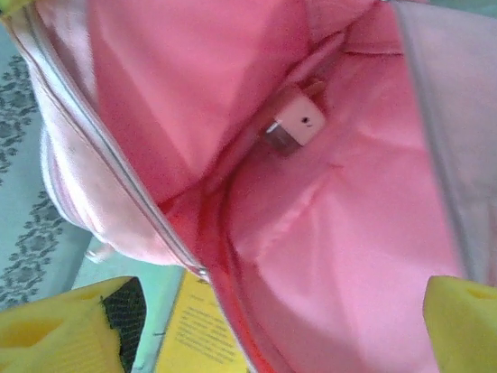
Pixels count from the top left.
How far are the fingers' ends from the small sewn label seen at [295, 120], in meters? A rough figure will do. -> about 0.32 meters
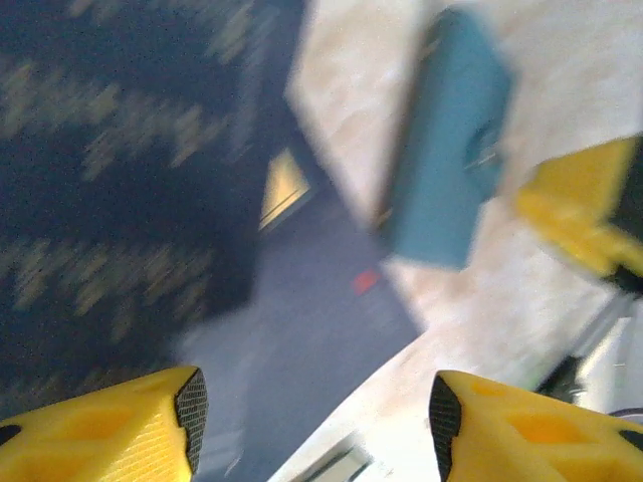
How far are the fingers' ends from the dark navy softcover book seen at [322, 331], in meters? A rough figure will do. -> about 0.04 meters
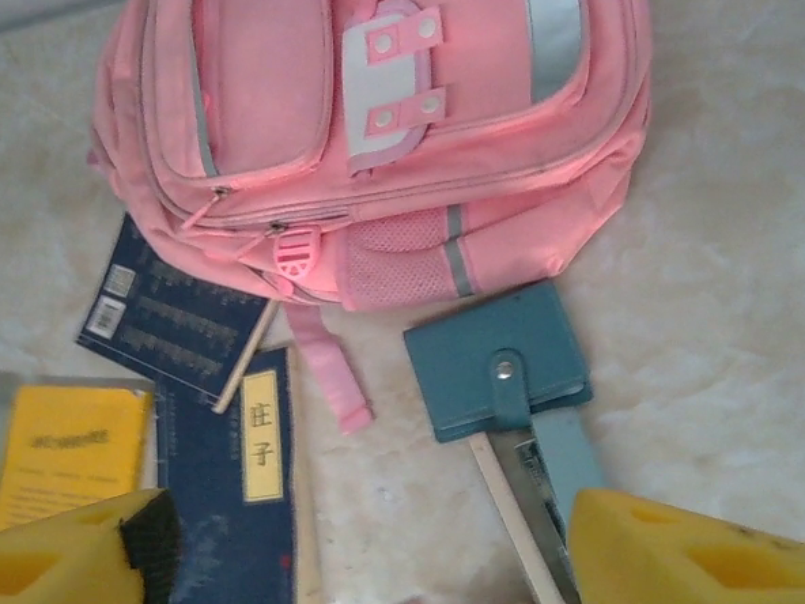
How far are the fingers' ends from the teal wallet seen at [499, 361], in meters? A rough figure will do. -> about 0.26 meters
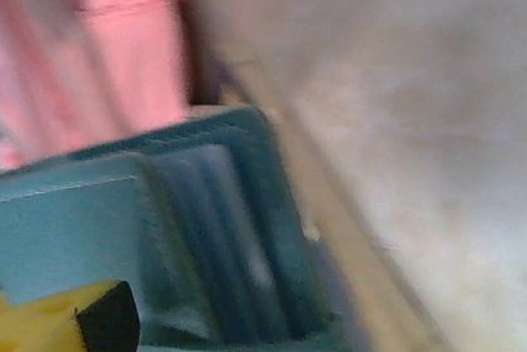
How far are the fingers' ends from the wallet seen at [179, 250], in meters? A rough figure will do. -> about 0.03 meters
